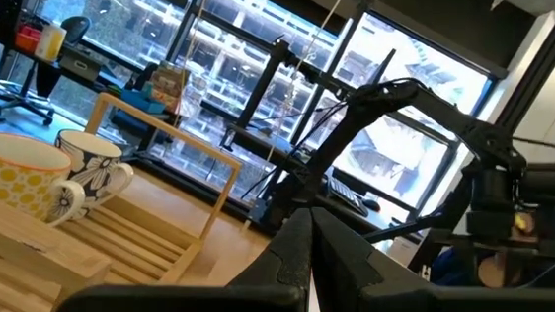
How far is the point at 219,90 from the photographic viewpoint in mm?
3246

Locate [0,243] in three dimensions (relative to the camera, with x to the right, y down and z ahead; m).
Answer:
(-0.115, 0.036, 0.131)

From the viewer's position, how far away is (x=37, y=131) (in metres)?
2.558

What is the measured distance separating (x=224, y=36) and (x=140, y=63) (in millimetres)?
873

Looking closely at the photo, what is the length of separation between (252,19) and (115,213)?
3.003 meters

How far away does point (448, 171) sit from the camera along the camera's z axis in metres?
3.213

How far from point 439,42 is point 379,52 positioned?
54.4 centimetres

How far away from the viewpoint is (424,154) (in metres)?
3.333

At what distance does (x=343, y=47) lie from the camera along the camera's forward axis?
3.202 metres

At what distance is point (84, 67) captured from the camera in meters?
1.835

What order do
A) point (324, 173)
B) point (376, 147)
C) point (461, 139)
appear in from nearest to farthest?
point (461, 139) → point (324, 173) → point (376, 147)

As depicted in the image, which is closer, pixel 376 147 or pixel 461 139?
pixel 461 139

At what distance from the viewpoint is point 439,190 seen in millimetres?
3239

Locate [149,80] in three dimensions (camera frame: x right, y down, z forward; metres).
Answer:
(-0.861, -0.507, 2.160)

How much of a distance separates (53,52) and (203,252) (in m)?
1.874

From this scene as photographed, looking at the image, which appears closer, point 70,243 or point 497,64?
point 70,243

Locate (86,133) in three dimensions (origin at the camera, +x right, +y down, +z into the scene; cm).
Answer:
(-28.2, -3.2, 47.0)

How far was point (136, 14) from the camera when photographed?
3.116 meters

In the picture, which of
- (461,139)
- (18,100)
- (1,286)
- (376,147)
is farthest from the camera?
(376,147)

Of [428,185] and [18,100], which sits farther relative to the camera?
[428,185]

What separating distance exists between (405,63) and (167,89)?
2.316m

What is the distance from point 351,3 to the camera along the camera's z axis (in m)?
3.089

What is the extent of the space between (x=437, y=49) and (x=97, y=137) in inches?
133.11
